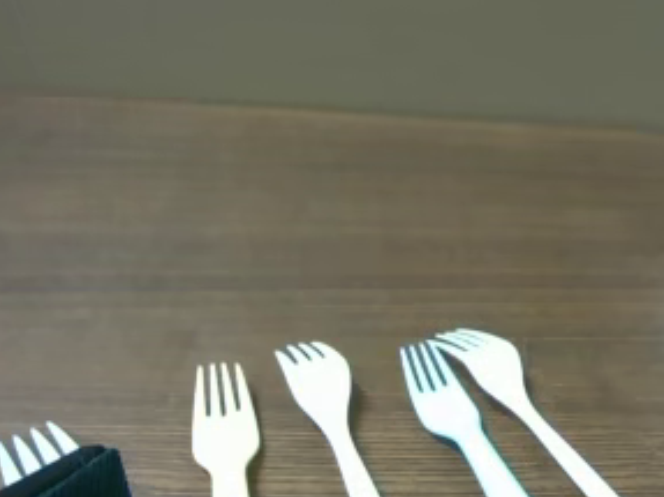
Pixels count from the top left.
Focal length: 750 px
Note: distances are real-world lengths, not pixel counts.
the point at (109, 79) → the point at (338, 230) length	274 mm
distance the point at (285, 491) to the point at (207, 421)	49 mm
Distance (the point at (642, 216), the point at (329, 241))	212 mm
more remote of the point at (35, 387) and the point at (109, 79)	the point at (109, 79)
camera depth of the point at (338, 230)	471 mm
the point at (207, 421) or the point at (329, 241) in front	the point at (207, 421)
